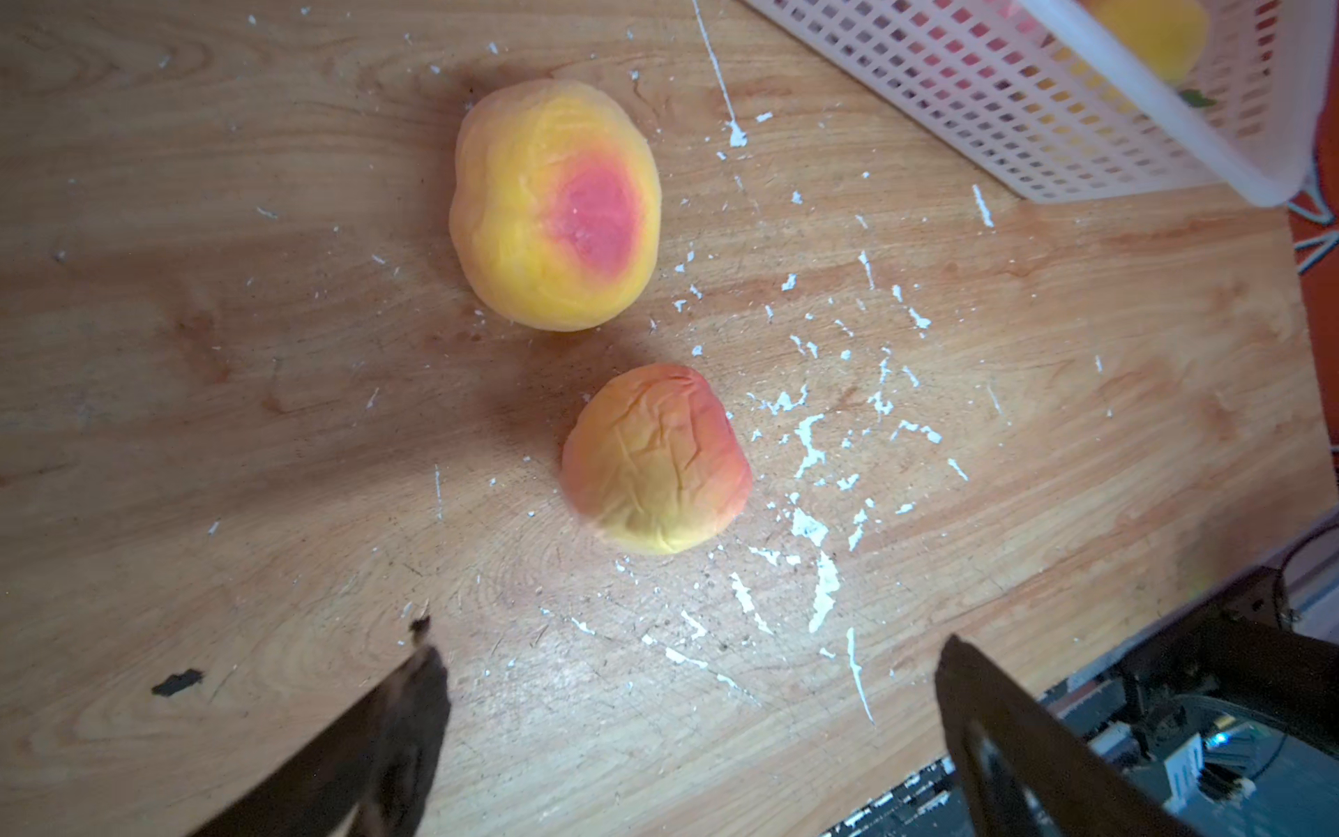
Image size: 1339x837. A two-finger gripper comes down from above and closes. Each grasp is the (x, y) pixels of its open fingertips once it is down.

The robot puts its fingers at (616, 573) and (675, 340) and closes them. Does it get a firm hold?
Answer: Yes

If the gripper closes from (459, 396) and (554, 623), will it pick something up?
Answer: No

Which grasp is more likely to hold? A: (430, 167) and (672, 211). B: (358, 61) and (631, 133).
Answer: A

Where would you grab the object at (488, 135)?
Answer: [[418, 206], [677, 234]]

